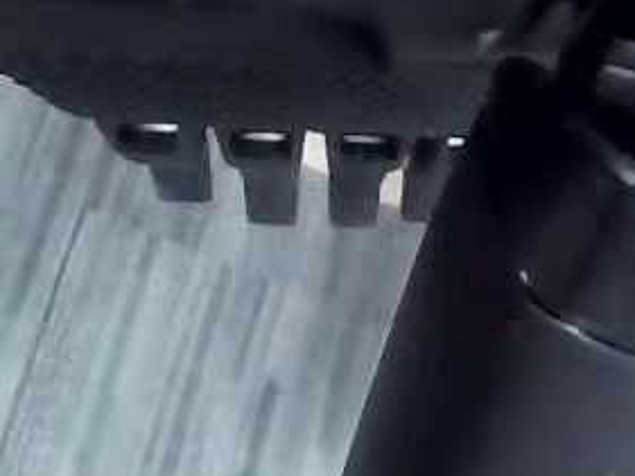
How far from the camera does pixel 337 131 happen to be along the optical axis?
97 mm

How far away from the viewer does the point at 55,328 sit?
21.95 inches

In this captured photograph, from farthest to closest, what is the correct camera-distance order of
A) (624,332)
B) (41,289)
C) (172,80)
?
(41,289), (172,80), (624,332)

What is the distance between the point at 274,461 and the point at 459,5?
59.9 cm

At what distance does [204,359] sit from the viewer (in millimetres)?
598

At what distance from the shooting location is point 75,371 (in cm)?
55.5

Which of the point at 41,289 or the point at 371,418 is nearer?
the point at 371,418

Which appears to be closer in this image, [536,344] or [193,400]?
[536,344]

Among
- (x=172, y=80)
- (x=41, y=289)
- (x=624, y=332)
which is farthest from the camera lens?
(x=41, y=289)

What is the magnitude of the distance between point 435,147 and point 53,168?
1.723ft

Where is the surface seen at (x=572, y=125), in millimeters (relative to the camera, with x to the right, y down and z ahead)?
(17, -7, 45)

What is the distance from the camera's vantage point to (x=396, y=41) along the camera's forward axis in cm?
5.5

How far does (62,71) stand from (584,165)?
52 millimetres

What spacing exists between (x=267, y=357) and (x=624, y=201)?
597 mm

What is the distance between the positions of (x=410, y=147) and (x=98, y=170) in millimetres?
521

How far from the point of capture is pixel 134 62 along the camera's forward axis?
0.219 ft

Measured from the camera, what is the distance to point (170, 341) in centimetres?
59.1

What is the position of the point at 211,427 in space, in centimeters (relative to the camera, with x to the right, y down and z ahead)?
(-9.4, 16.7, 58.8)

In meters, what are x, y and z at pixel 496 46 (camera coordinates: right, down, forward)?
(0.014, -0.015, 0.056)

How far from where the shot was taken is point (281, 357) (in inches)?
24.72

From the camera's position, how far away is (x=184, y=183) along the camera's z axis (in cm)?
14.1

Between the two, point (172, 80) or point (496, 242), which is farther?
point (172, 80)
